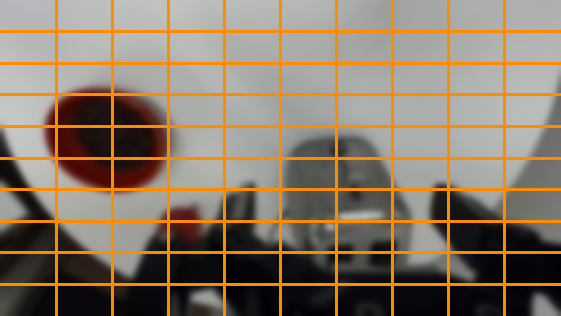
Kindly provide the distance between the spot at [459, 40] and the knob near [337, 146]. Approximately 24.1 cm.
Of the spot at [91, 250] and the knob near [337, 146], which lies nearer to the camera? I'd say the knob near [337, 146].
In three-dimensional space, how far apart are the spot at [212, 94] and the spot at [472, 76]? The distance is about 41.8 cm.
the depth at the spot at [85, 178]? Depth: 50.4 cm.
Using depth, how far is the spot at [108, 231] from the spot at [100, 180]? Around 17.5 cm, point to point.
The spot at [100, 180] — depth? I'd say 51.1 cm.
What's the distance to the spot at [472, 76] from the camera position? About 51.8 cm from the camera.
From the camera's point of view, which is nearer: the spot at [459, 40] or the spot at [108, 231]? The spot at [459, 40] is closest.
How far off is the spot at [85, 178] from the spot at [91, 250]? My estimate is 23.2 cm.
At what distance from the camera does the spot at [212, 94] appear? It's roughly 50.5 cm from the lens.
